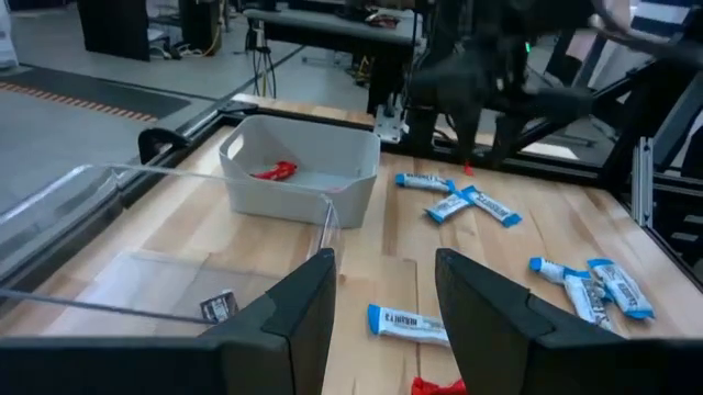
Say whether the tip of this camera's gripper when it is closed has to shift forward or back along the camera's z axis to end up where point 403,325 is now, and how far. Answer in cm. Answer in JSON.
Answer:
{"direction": "forward", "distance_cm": 22.3}

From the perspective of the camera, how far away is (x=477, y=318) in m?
0.08

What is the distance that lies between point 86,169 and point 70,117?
106.38 inches

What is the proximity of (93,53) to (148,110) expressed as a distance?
1650mm

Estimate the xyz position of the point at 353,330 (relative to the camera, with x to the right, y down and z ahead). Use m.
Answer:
(-0.001, 0.121, 0.331)

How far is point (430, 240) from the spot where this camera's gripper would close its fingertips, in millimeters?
360

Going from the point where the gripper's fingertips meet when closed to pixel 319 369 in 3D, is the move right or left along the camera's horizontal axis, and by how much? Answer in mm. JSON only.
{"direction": "left", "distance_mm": 18}

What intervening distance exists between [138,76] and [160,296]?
355.4 cm

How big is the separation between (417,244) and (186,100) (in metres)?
2.95

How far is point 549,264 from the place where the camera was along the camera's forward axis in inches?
16.70

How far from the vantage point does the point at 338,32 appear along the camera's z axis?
35.40 inches

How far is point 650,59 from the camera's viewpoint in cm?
53.0

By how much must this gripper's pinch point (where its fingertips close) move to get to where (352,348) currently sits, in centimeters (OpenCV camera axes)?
(-1.2, 11.3, 20.7)

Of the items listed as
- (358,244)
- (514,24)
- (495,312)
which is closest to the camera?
(495,312)

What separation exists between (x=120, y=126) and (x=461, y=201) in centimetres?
257.0

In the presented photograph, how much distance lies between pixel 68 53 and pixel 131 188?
4.14 meters

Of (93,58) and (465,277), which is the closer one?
(465,277)

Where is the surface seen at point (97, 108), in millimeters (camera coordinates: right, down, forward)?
(-1866, -673, 2552)

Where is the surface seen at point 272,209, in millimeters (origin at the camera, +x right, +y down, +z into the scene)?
(-102, 10, 444)

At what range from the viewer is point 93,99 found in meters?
2.67

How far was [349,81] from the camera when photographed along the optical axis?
3735 millimetres

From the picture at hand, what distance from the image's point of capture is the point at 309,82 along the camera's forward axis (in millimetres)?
3536

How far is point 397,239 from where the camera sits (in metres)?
0.45

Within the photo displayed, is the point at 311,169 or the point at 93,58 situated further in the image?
the point at 93,58

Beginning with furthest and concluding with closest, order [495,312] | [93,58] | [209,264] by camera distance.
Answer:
[93,58], [209,264], [495,312]

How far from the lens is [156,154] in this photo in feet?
1.77

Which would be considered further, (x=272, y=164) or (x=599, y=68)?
(x=599, y=68)
